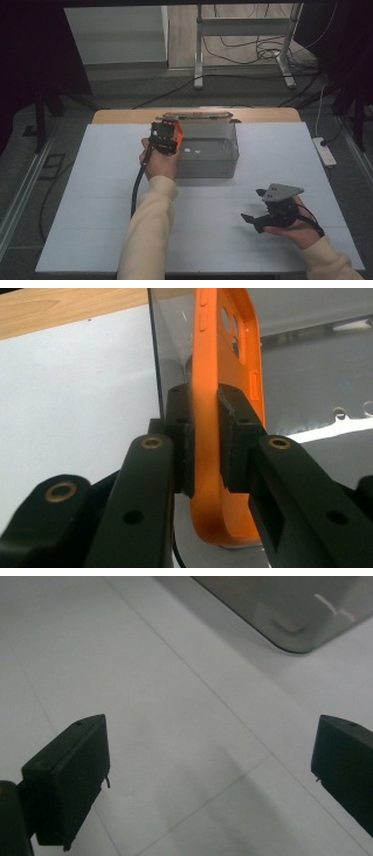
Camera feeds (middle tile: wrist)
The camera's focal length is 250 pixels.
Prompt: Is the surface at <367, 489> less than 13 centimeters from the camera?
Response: yes

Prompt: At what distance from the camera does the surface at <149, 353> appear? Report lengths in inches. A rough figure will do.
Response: 9 inches

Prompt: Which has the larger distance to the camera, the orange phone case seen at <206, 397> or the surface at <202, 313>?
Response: the surface at <202, 313>

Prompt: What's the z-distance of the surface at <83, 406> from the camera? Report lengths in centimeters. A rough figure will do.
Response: 23 centimeters

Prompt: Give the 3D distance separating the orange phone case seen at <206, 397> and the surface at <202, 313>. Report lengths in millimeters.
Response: 53 millimeters

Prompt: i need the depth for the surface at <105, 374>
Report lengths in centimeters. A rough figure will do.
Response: 24 centimeters

